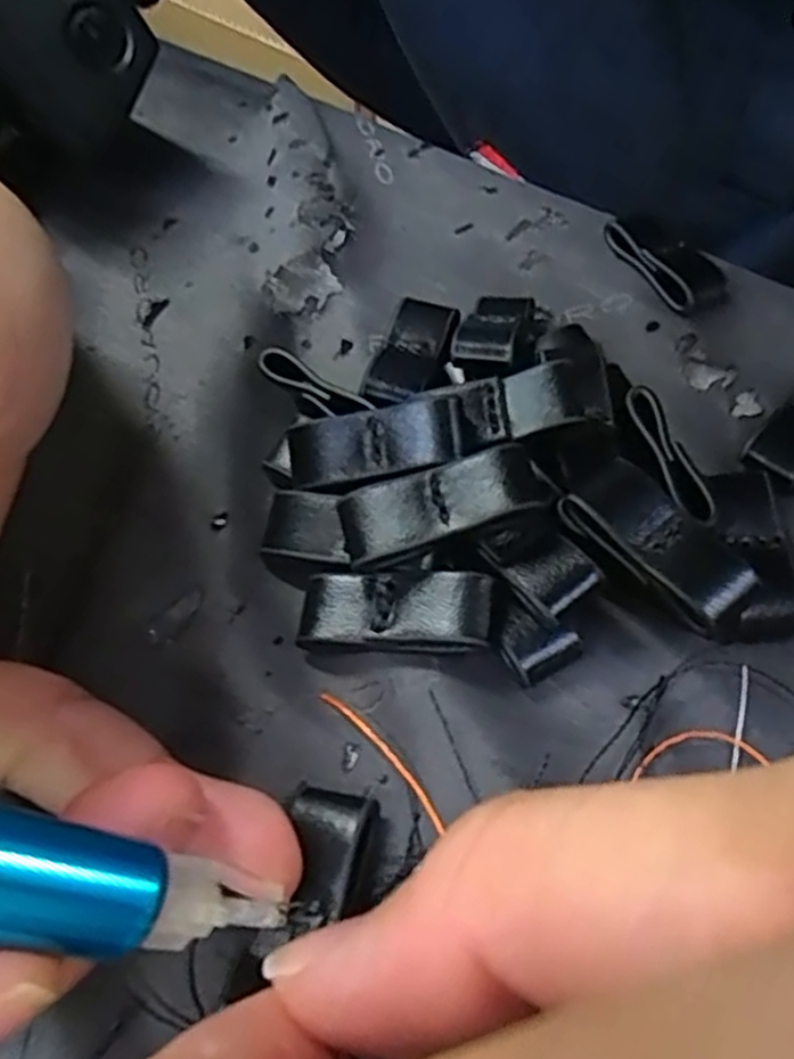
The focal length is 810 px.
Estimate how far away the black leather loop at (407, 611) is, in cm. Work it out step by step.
Opposite edges: (301, 611), (492, 611)
Real span ≈ 2.7 cm
Apparent span = 492 − 301 = 191 px
Distance from the camera = focal length × real span ÷ apparent span = 810 × 2.7 ÷ 191 = 11.5 cm
